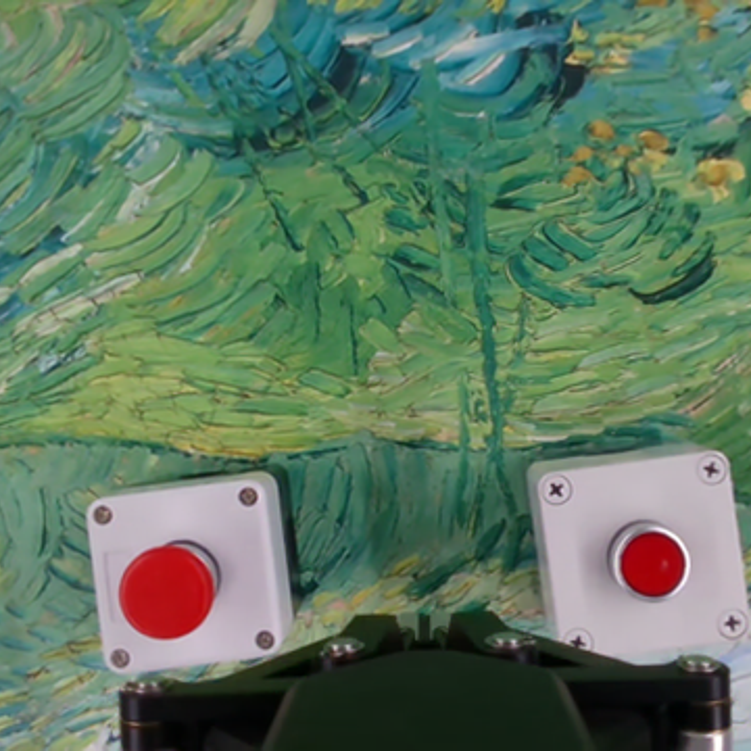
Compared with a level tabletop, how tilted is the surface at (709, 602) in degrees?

2

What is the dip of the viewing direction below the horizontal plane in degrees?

87

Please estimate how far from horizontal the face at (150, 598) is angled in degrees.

2

